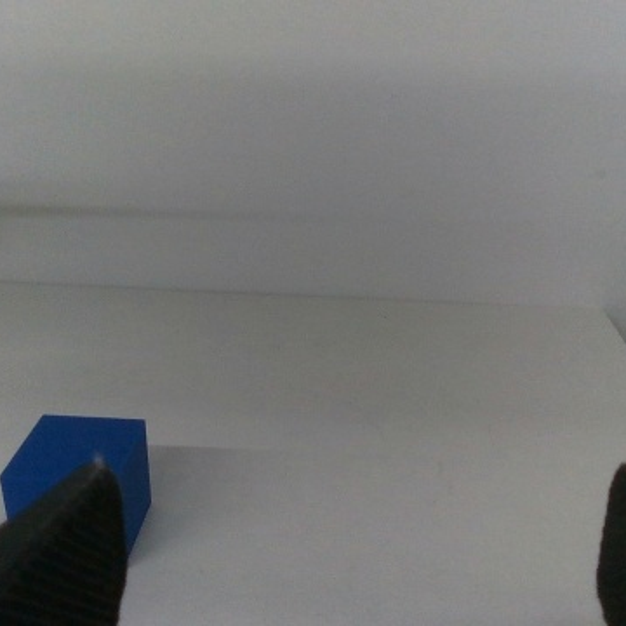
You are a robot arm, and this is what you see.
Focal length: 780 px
From the lens, the blue cube is about 0.37m away.
Relative to the jaws, the side-to-side position of the blue cube is 0.12m left.
